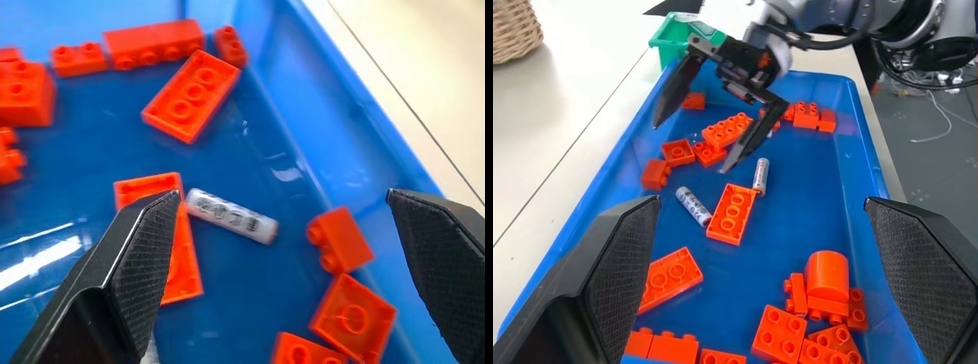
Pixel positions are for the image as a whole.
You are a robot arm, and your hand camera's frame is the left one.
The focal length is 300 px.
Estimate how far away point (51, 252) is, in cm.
13.8
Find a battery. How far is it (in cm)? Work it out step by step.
Location: (231, 215)
Edges: (186, 198), (276, 234)
Span in the image = √((276 - 186)² + (234 - 198)²) = 97 px
Real span ≈ 4.9 cm
Distance = focal length × real span / span in the image = 300 × 4.9 / 97 = 15.2 cm
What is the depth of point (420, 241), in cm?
8.1
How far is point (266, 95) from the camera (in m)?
0.19
